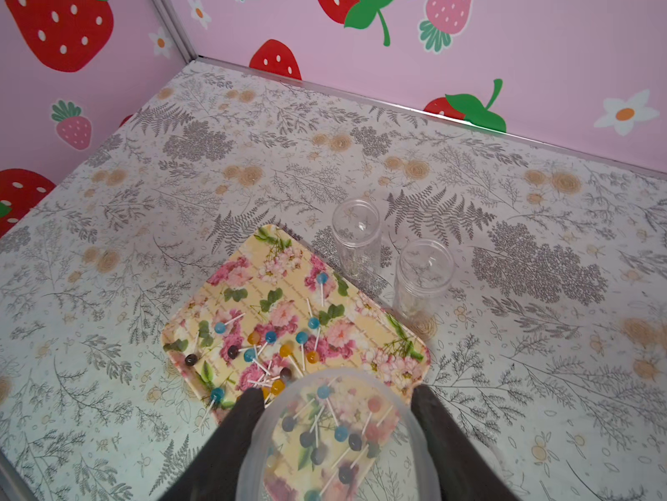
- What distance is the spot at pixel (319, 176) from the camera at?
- 0.489 m
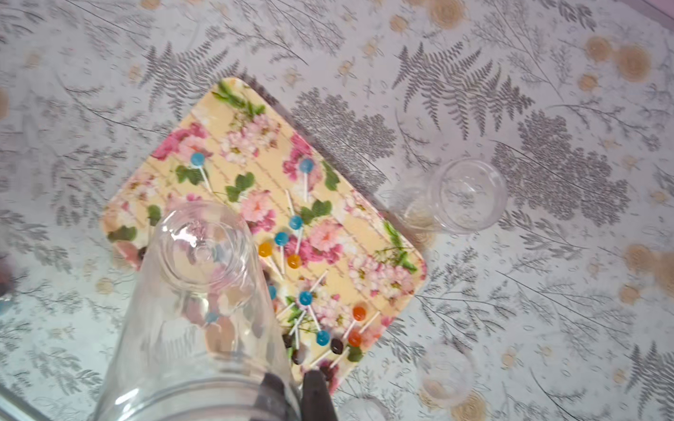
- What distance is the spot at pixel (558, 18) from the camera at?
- 0.412 m
